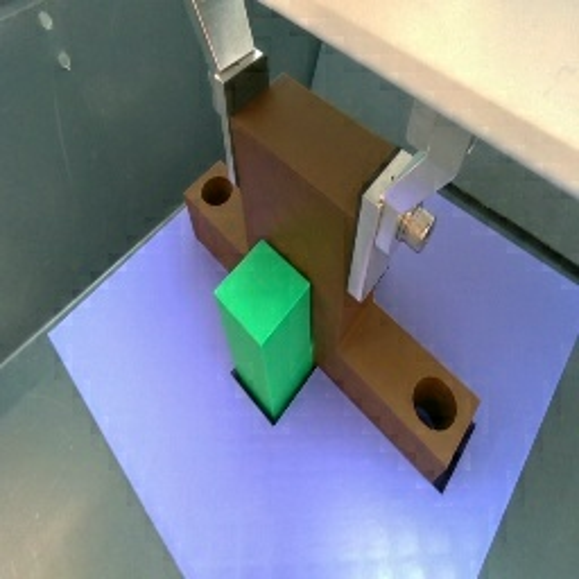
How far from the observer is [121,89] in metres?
0.270

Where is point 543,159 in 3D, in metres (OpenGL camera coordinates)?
(0.045, 0.017, -0.061)

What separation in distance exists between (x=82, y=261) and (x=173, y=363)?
14.1 cm

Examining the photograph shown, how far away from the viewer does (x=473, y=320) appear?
19.9 centimetres

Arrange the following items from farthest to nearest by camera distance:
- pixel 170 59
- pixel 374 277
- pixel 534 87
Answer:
pixel 170 59, pixel 374 277, pixel 534 87

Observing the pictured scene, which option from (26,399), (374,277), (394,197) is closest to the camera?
(394,197)

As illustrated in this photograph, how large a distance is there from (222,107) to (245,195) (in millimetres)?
32

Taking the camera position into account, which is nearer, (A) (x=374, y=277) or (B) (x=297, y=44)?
(A) (x=374, y=277)

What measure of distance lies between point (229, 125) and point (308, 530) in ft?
0.443

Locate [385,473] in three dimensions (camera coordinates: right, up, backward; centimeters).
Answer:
(4.8, -6.5, -16.5)

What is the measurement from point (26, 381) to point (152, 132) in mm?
173

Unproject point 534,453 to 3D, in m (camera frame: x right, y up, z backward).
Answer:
(0.156, -0.077, -0.217)

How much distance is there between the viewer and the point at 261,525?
0.519 ft

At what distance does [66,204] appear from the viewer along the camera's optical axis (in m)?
0.265

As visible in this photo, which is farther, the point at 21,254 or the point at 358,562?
the point at 21,254

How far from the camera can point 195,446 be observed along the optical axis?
0.176m

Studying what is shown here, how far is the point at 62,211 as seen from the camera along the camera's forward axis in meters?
0.264

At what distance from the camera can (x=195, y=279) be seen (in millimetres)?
223

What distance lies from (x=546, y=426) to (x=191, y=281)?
0.778 ft

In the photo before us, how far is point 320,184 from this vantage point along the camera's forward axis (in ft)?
0.394

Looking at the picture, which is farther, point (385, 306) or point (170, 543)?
point (385, 306)

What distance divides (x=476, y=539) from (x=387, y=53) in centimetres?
15.5

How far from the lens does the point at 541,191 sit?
27.8 cm
